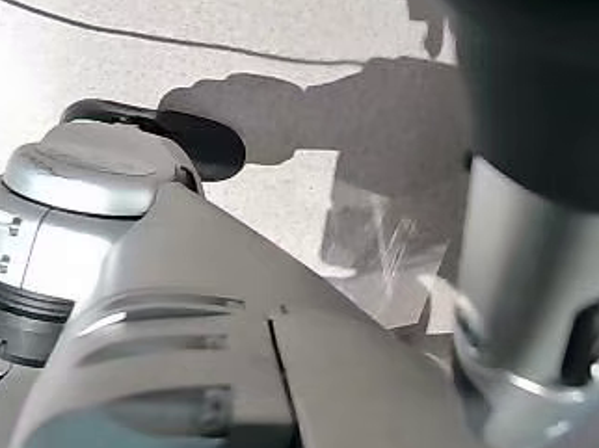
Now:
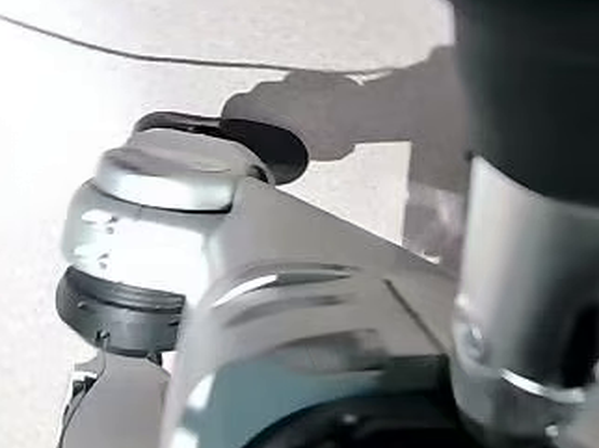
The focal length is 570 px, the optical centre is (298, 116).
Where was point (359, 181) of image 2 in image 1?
[297, 181]
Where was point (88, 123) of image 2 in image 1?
[13, 105]
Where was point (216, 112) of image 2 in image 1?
[153, 103]
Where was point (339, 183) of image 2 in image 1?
[276, 181]
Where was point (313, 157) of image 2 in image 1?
[250, 155]
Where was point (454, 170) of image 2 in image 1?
[392, 175]
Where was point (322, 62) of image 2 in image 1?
[265, 58]
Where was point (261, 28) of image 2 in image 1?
[205, 20]
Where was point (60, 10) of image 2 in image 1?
out of view
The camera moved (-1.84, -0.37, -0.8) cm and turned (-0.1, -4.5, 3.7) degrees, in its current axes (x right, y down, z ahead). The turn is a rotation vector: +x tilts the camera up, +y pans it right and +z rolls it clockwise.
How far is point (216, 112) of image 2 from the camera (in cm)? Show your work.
In image 1: (153, 103)
Lens distortion: small
Without the rotation = (153, 103) rotated by (0.1, 4.5, -3.7) degrees = (199, 110)
Parallax in x = 199 − 216 = -17 px
Pixels from centre = 199 − 298 = -99 px
Depth = (focal length × move right − pixels from centre × move ahead) ÷ parallax = (570 × (-1.84) − (-99) × (-0.8)) ÷ (-17) = (-1048.8 − 79.2) ÷ (-17) = -1128 ÷ (-17) = 66.4 cm
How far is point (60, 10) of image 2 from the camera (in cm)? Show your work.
In image 1: out of view, so can't triangulate
Estimated depth ≈ 60.9 cm
